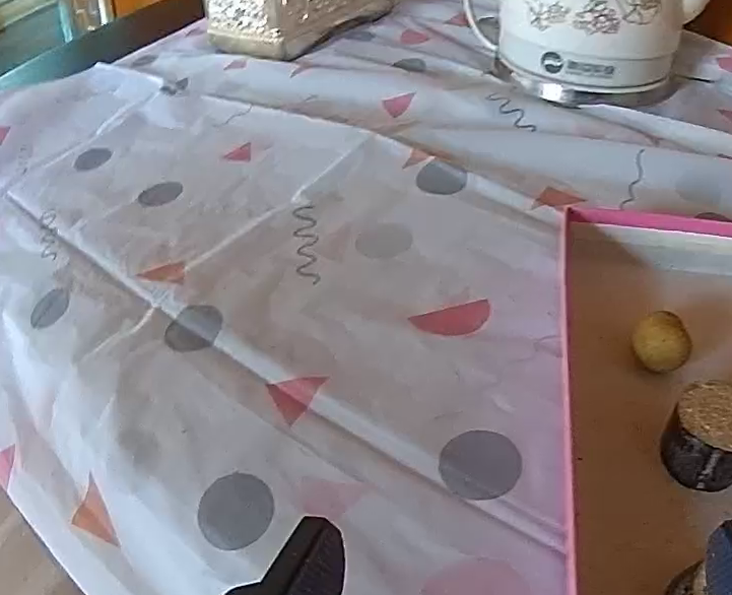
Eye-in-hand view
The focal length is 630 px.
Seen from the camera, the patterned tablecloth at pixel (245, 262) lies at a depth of 0.330 meters.
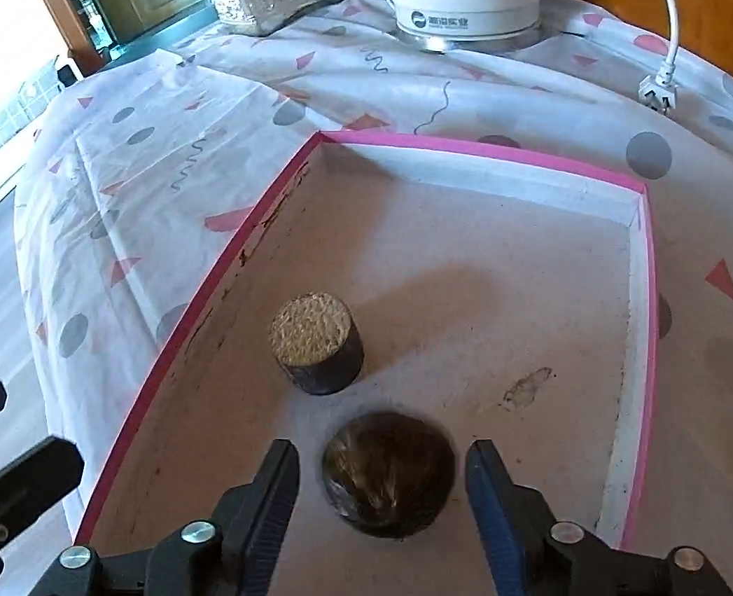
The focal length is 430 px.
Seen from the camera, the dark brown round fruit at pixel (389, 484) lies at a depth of 0.126 meters.
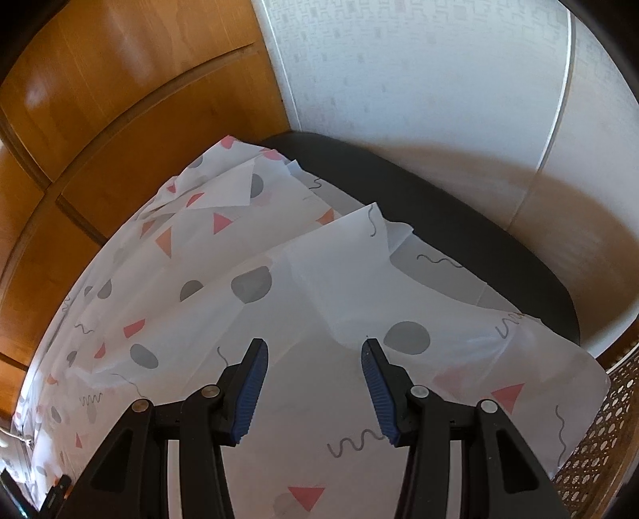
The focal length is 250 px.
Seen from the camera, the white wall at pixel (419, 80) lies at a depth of 0.180 meters.
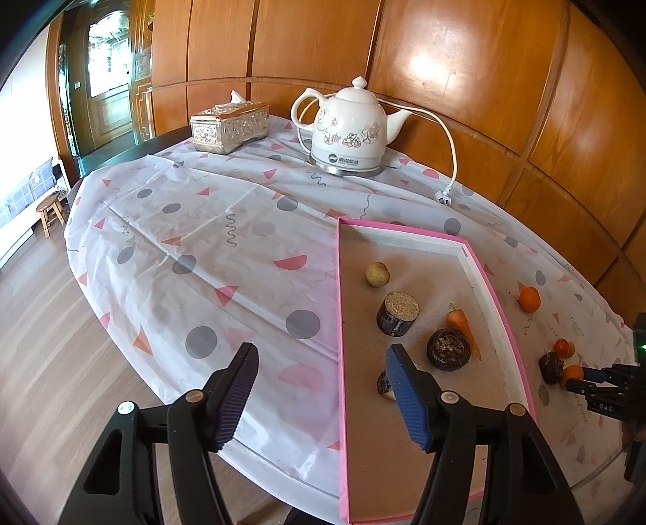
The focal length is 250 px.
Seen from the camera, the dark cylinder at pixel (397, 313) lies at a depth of 0.207 meters.
